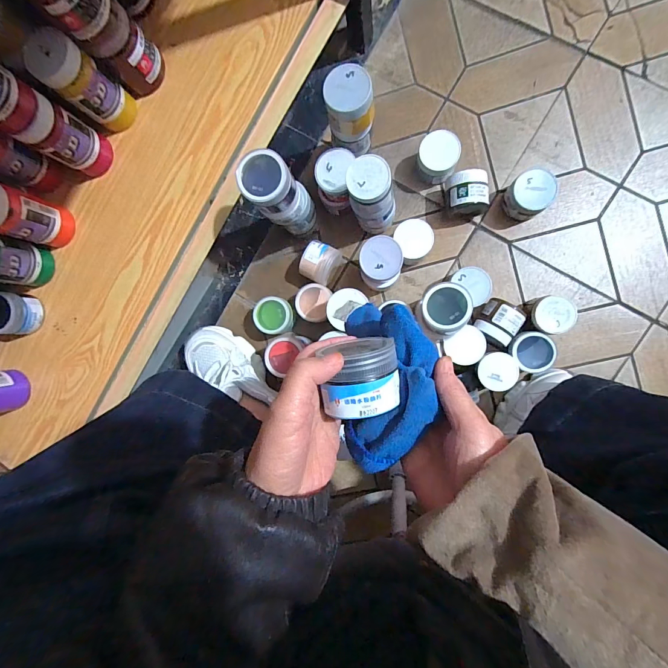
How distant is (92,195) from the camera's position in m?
0.52

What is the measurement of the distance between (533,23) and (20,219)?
78.4 centimetres

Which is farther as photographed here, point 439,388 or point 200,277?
point 200,277

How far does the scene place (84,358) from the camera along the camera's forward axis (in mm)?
538

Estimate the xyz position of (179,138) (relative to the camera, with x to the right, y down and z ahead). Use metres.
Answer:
(-0.219, -0.277, 0.507)

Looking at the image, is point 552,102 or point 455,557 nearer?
point 455,557

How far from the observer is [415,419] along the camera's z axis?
263mm

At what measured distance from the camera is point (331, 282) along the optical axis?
0.60 meters

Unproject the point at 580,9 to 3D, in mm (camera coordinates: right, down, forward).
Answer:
(369, -485, 536)

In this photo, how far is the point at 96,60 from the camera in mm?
435

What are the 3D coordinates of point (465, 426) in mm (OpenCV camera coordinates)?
(88, 62, 239)

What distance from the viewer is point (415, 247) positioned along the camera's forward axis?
1.750 ft

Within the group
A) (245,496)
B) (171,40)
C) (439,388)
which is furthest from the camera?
(171,40)

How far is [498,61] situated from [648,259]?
0.38 meters

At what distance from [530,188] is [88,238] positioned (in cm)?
64.5

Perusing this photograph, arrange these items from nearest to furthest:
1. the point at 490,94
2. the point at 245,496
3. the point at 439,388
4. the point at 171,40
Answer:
the point at 245,496 → the point at 439,388 → the point at 171,40 → the point at 490,94

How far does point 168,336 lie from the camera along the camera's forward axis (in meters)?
0.59

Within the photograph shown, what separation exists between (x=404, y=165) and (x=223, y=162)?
0.920ft

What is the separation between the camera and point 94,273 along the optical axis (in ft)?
1.76

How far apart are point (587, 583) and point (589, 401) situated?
0.904 feet

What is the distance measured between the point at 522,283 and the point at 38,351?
0.76 metres

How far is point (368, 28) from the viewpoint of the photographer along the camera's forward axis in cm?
54.5
